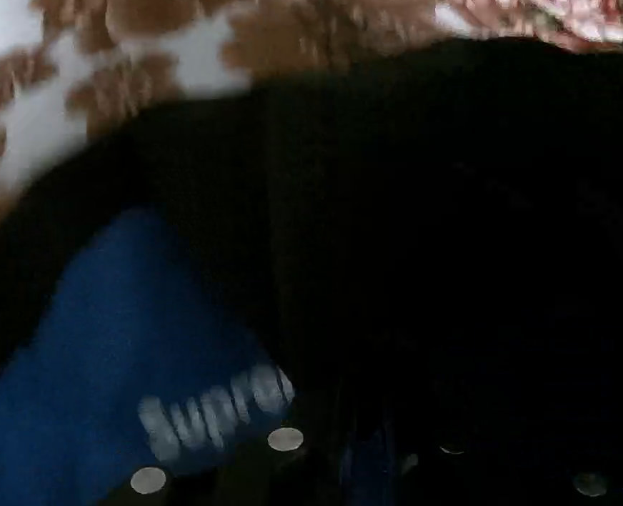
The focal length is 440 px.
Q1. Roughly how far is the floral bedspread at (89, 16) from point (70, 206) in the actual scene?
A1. 20.2 centimetres.

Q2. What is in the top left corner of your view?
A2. Pale fabric with a brown floral pattern

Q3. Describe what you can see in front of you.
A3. A dark, dimly lit item with a blue section fills most of the view, with part of a word in pale letters on the blue and a few round, shiny spots near the bottom. Behind it, along the top, is a pale fabric with a brown and reddish floral pattern.

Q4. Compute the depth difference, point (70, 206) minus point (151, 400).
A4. 2.9 centimetres.

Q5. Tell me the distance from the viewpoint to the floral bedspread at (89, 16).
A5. 29.5 centimetres.

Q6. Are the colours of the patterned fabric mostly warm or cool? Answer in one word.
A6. Warm

